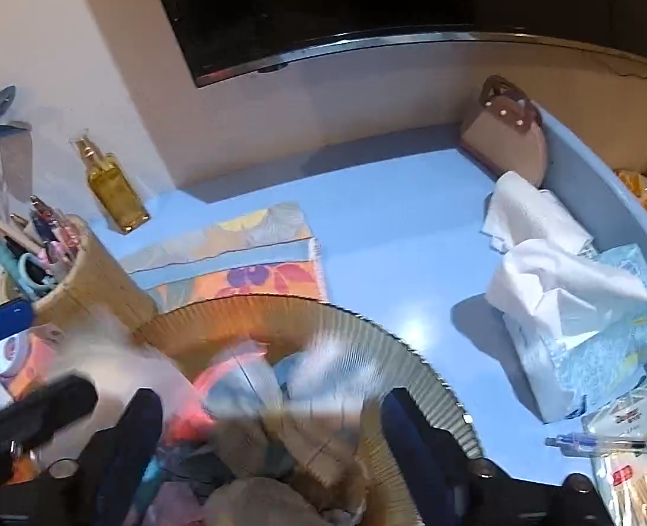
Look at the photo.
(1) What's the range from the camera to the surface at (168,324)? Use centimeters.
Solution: 22.8cm
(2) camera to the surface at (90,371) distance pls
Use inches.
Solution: 6.2in
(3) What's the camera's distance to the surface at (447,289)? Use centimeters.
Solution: 30.0cm
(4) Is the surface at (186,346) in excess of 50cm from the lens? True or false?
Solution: false
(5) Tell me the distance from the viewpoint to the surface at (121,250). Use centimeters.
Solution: 38.9cm
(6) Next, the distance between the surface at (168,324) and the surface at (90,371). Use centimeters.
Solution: 7.3cm
